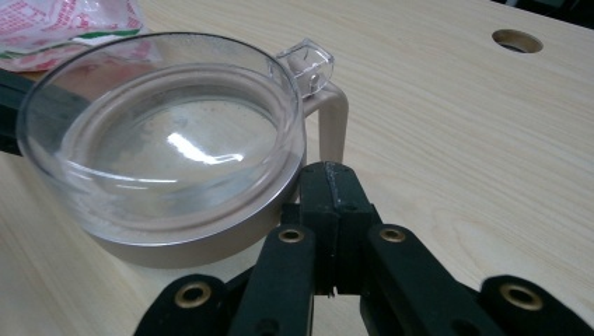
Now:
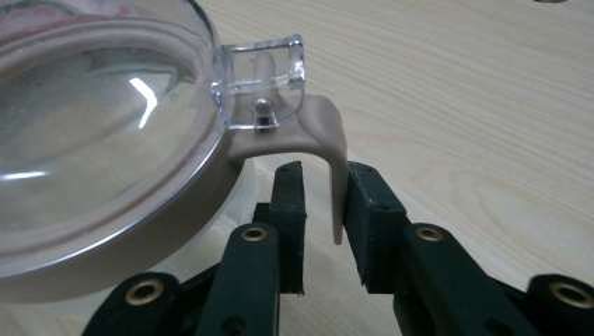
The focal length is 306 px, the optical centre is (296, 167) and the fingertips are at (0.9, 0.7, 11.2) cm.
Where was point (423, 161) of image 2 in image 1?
[409, 198]
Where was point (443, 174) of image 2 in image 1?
[425, 210]
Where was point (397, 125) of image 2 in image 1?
[386, 163]
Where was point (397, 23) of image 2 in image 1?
[389, 65]
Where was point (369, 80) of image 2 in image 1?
[363, 120]
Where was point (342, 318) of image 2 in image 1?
out of view
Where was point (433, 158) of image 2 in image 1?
[417, 195]
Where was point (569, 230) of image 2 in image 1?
[532, 264]
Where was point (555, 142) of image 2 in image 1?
[523, 183]
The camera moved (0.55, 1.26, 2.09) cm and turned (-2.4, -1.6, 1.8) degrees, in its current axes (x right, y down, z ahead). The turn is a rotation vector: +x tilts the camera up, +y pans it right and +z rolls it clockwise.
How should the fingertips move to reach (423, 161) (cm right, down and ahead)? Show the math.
Same point in image 1: (409, 198)
Lens distortion: small
Without the rotation = (409, 198) rotated by (2.4, 1.6, -1.8) degrees = (419, 182)
Parallax in y = 182 - 161 = 21 px
Pixels from centre = 182 - 167 = 15 px
Depth = (focal length · move down - pixels from centre · move ahead) / parallax = (306 · 1.26 - 15 · 2.09) / 21 = (385.56 - 31.35) / 21 = 354.21 / 21 = 16.9 cm
Right of the camera = (x - centre x) · depth / focal length = (423 - 296) · 16.9 / 306 = 7.0 cm
Down from the camera = (y - centre y) · depth / focal length = (161 - 167) · 16.9 / 306 = -0.3 cm
From the fingertips = (right, down, depth) - fingertips = (7.0, -0.3, 16.9) - (0.9, 0.7, 11.2) = (6.1, -1.0, 5.7) cm
Between the fingers? no
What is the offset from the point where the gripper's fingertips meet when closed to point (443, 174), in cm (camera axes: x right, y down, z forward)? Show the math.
Same point in image 1: (425, 210)
Lens distortion: small
Without the rotation = (425, 210) rotated by (2.4, 1.6, -1.8) degrees = (436, 193)
Parallax in y = 193 - 174 = 19 px
Pixels from centre = 193 - 167 = 26 px
Depth = (focal length · move down - pixels from centre · move ahead) / parallax = (306 · 1.26 - 26 · 2.09) / 19 = (385.56 - 54.34) / 19 = 331.22 / 19 = 17.4 cm
Right of the camera = (x - centre x) · depth / focal length = (443 - 296) · 17.4 / 306 = 8.4 cm
Down from the camera = (y - centre y) · depth / focal length = (174 - 167) · 17.4 / 306 = 0.4 cm
From the fingertips = (right, down, depth) - fingertips = (8.4, 0.4, 17.4) - (0.9, 0.7, 11.2) = (7.5, -0.3, 6.2) cm
Between the fingers? no
